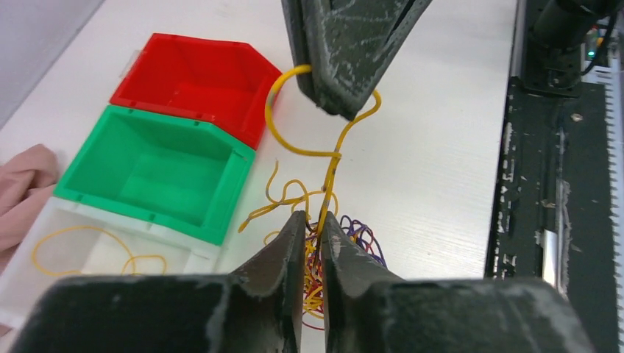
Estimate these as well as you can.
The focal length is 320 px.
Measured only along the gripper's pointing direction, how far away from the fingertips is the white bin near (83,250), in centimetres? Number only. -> 9.2
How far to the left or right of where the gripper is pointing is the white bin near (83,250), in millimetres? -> left 274
